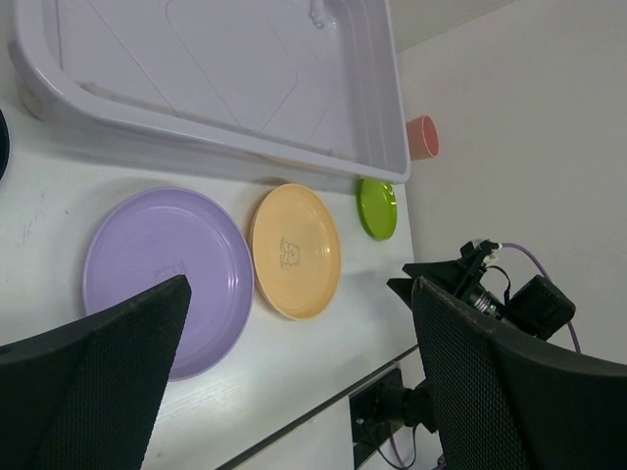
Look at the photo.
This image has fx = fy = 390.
Input: When the yellow-orange plate at pixel (295, 240) is moved to the lilac plate at pixel (167, 232), does it go right or left in the photo?
Output: Left.
Input: Moving the gripper 78 mm ahead, are its fingertips left short of the lilac plate at pixel (167, 232)?
Output: Yep.
